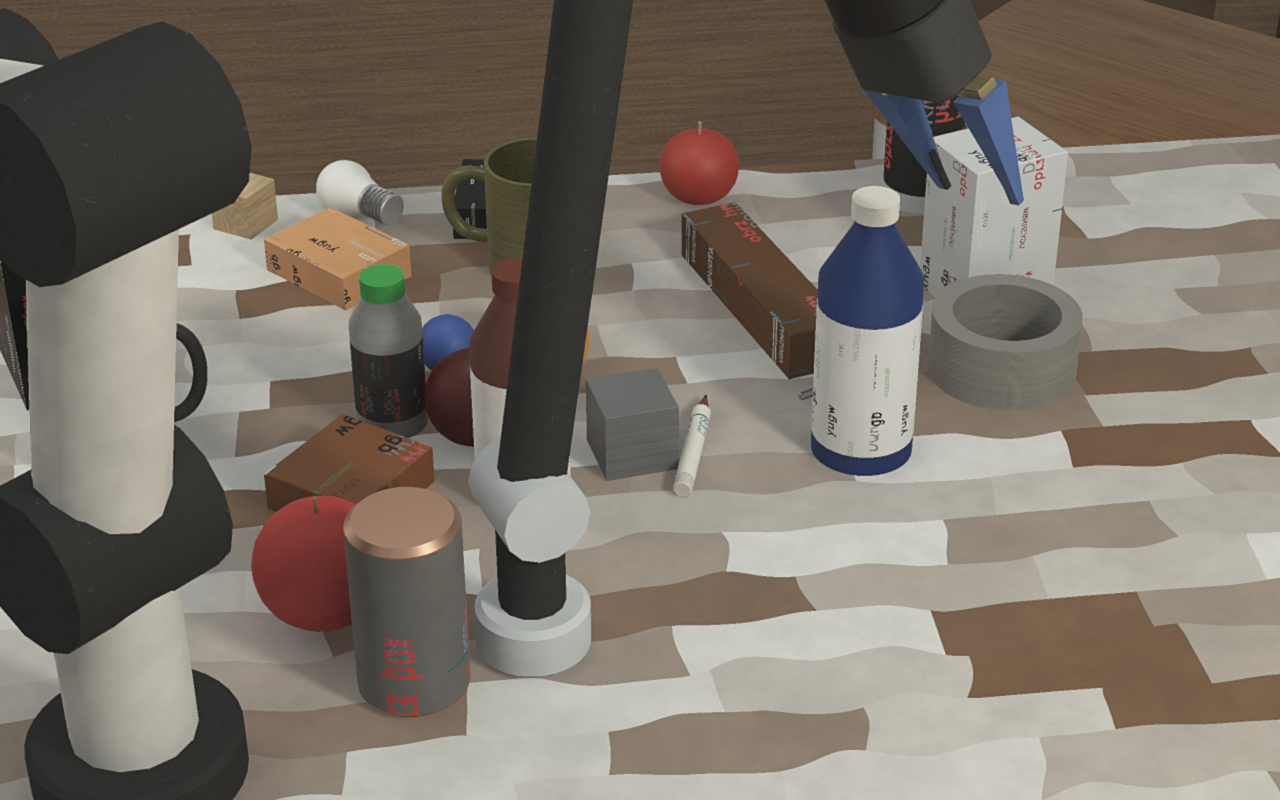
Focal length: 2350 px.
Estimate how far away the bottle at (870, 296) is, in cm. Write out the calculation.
Physical size ≈ 19.8 cm
Opposite edges: (861, 475), (876, 186)
Size in pixels = √((876 − 861)² + (475 − 186)²) = 289 px
Depth = focal length × physical size / size in pixels = 2350 × 19.8 / 289 = 161.0 cm
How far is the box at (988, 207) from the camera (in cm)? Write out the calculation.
Physical size ≈ 9.7 cm
Opposite edges: (925, 203), (1060, 213)
Size in pixels = √((1060 − 925)² + (213 − 203)²) = 135 px
Depth = focal length × physical size / size in pixels = 2350 × 9.7 / 135 = 168.9 cm
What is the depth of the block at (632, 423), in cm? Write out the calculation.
Physical size ≈ 6.8 cm
Opposite edges: (625, 373), (640, 474)
Size in pixels = √((640 − 625)² + (474 − 373)²) = 102 px
Depth = focal length × physical size / size in pixels = 2350 × 6.8 / 102 = 156.7 cm
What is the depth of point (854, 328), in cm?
149.4
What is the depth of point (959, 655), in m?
1.400
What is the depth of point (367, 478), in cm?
150.4
